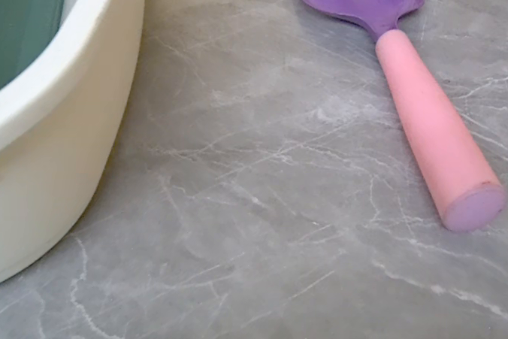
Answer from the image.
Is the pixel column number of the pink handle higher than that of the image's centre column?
yes
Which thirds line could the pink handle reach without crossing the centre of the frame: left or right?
right
